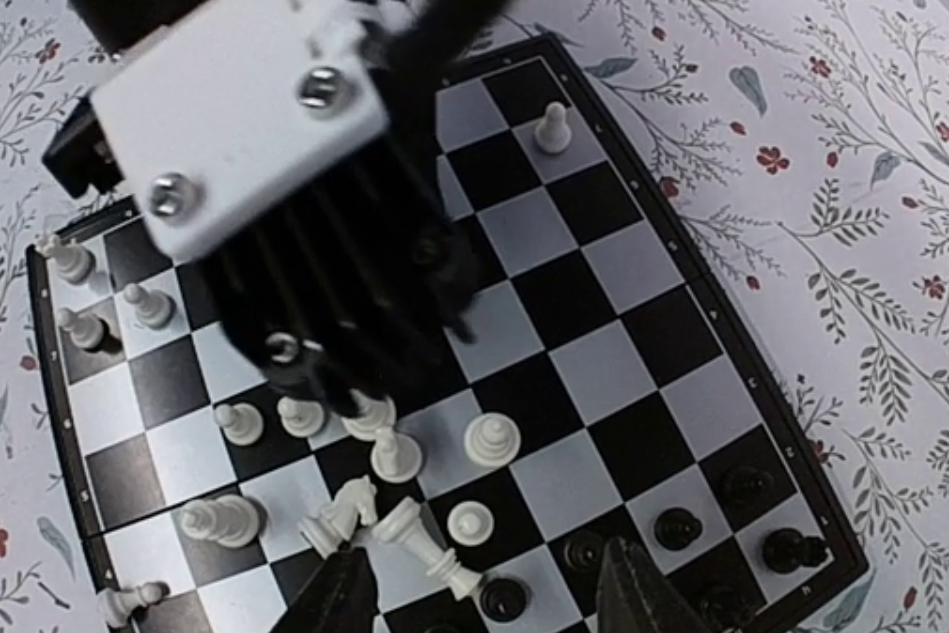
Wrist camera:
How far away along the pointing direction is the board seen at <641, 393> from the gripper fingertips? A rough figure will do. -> 12 cm
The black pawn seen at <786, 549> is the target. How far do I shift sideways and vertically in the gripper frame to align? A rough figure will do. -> 11 cm to the right / 9 cm down
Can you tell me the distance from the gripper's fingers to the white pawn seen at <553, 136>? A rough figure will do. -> 20 cm
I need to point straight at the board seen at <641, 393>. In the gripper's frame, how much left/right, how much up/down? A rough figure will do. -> 6 cm to the right / 6 cm down
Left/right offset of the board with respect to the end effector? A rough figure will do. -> 6 cm to the right
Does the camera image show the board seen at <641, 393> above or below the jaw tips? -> above
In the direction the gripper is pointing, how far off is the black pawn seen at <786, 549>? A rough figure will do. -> 7 cm
